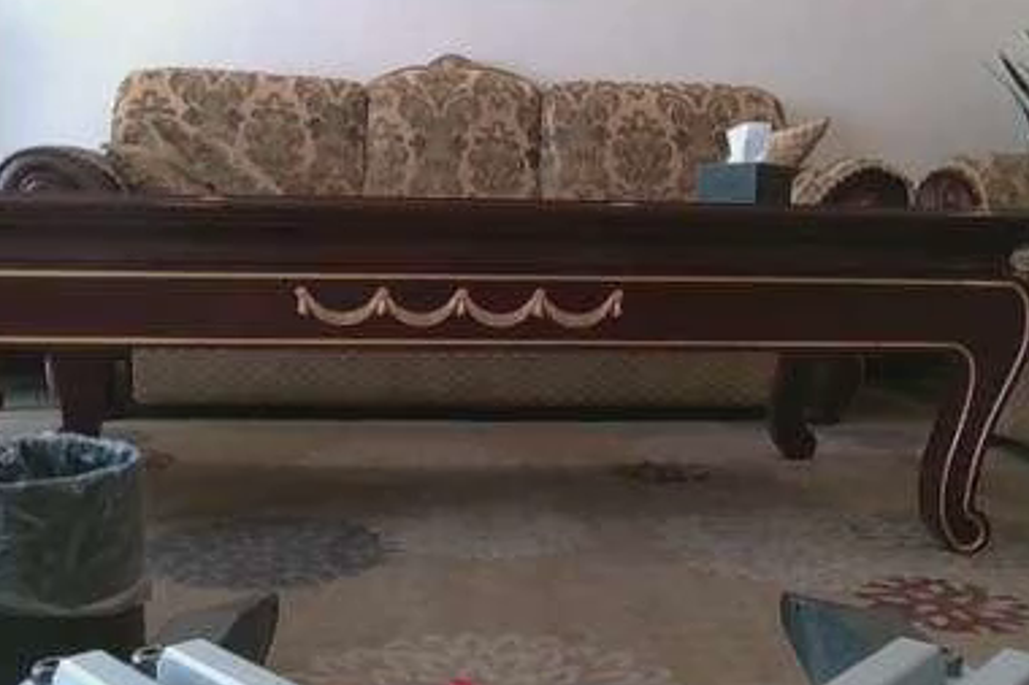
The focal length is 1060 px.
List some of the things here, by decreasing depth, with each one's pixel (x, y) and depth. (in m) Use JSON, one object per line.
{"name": "patterned cushion", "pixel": [599, 139], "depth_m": 3.183}
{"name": "patterned cushion", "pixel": [448, 125], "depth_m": 3.182}
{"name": "patterned cushion", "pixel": [190, 131], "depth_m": 2.675}
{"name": "tissue box", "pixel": [716, 182], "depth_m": 1.755}

